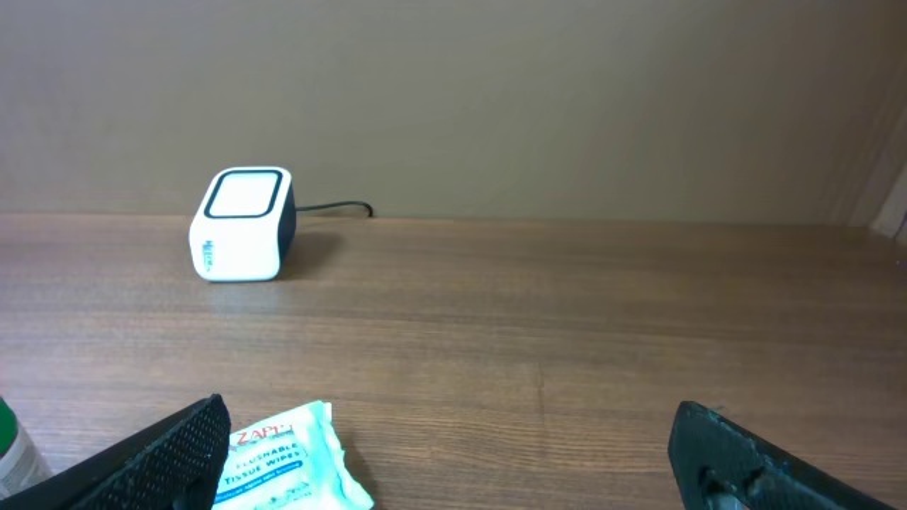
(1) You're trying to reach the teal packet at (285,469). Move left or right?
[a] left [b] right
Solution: [a] left
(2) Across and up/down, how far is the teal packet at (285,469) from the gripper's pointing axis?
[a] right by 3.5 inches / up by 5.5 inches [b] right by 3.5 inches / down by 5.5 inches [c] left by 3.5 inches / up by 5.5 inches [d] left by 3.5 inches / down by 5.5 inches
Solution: [d] left by 3.5 inches / down by 5.5 inches
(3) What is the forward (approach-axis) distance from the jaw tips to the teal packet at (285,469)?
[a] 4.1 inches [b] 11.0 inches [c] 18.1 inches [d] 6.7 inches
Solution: [a] 4.1 inches
